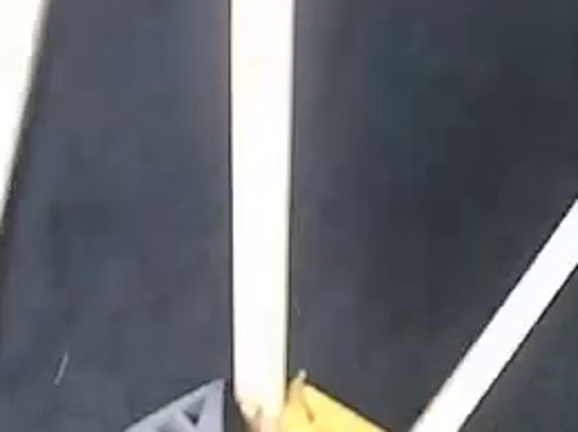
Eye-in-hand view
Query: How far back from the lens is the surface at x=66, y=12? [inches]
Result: 6
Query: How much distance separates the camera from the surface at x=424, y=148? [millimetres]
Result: 158
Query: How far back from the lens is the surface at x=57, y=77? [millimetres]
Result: 156
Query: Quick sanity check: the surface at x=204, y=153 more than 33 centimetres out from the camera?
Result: no
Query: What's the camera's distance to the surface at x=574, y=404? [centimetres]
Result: 17
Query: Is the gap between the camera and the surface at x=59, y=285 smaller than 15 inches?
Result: yes
